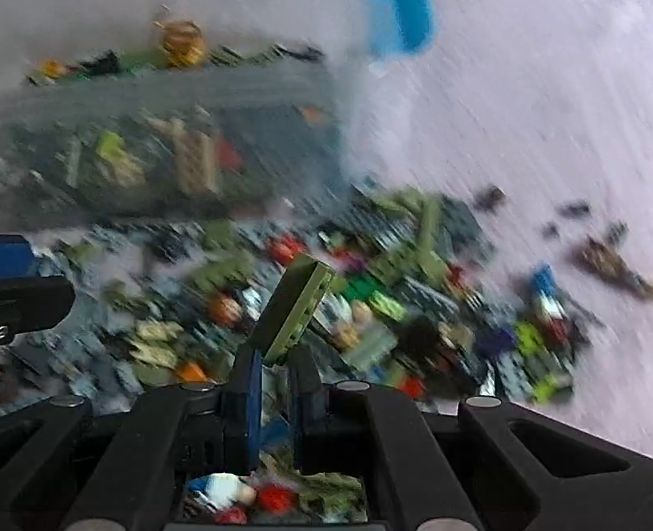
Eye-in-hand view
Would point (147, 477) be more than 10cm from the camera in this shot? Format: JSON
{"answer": false}

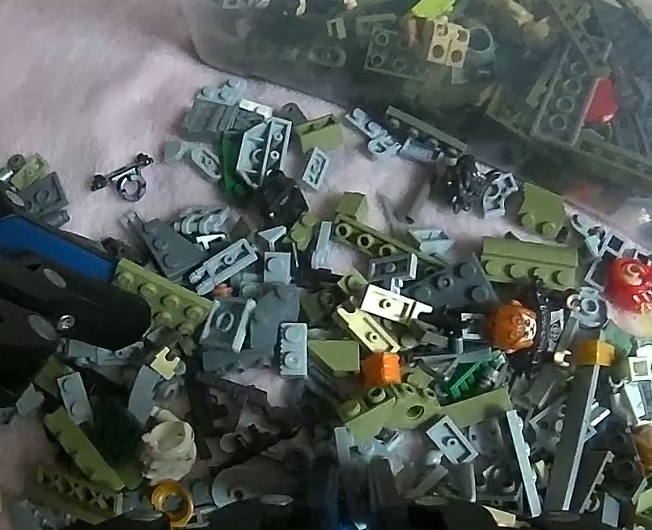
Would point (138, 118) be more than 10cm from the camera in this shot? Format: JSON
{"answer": true}

